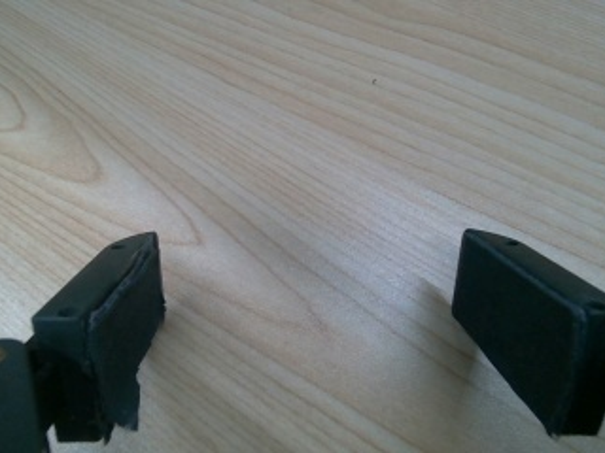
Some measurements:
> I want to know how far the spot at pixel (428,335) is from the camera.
It's about 10.6cm away.
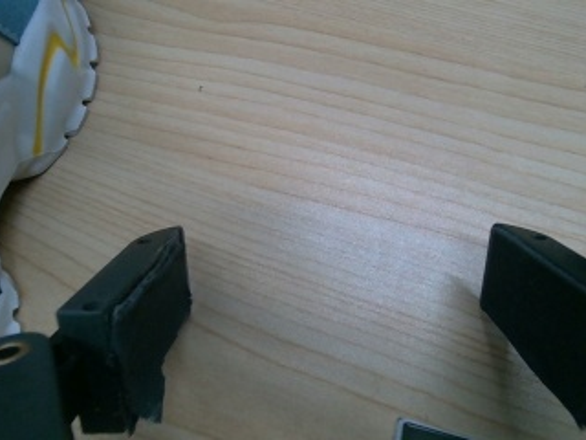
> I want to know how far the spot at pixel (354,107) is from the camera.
It's about 13.9cm away.
